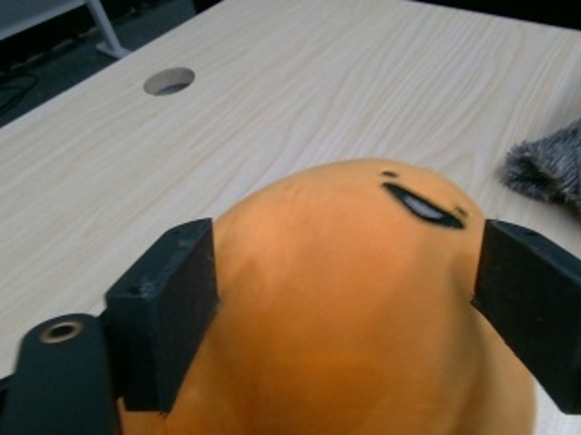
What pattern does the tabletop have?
Light wood grain.
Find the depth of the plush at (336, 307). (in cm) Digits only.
11.7
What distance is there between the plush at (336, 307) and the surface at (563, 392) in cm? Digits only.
6.0
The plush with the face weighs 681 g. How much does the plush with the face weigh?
It weighs 681 g.
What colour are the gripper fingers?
The gripper fingers are black.
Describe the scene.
A rounded orange plush with a small smiling face sits between two black gripper fingers on a light wooden table. A fuzzy grey item lies at the right edge, and the table has a round hole near its far left side. Part of a dark floor is visible beyond the table.
